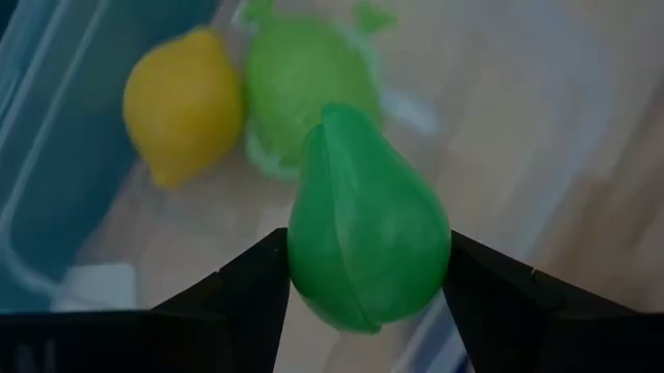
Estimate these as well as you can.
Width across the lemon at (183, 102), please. Roughly 4.5 centimetres
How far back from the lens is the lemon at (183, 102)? Roughly 11.7 centimetres
